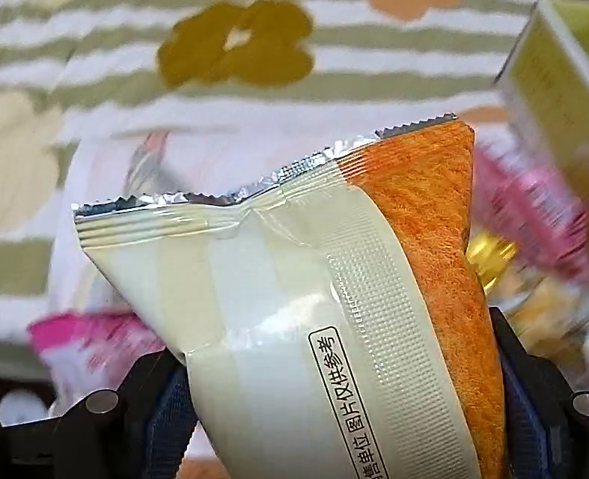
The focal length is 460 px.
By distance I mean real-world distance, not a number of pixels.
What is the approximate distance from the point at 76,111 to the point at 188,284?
61.1 centimetres

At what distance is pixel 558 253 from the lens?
0.260 metres

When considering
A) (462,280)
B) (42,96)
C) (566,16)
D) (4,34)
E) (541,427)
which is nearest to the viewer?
(541,427)

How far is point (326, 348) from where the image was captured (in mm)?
84

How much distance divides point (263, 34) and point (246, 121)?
21.5 cm

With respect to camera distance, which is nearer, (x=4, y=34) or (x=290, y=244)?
(x=290, y=244)

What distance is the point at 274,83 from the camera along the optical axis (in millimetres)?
679

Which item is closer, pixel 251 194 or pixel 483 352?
pixel 483 352

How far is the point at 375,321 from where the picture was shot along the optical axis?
8.5 centimetres

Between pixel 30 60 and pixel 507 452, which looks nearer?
pixel 507 452

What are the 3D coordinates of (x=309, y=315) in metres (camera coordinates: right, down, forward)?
(0.003, 0.014, 0.086)

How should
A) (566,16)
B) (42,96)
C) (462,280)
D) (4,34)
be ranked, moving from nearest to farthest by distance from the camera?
(462,280) → (566,16) → (42,96) → (4,34)

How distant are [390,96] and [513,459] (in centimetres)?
68.6

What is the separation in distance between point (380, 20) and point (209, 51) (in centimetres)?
33.7

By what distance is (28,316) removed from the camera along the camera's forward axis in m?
0.464

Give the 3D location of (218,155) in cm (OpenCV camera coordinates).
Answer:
(-6.3, -6.8, 37.0)

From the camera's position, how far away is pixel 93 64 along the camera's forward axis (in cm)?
65.2

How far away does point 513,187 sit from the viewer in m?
0.288

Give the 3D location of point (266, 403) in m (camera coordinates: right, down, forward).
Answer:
(-0.006, 0.031, 0.084)

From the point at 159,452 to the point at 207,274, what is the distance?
0.123ft

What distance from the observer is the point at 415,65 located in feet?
2.450

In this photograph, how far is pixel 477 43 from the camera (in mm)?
797

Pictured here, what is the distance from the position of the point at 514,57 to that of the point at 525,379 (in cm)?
41.0
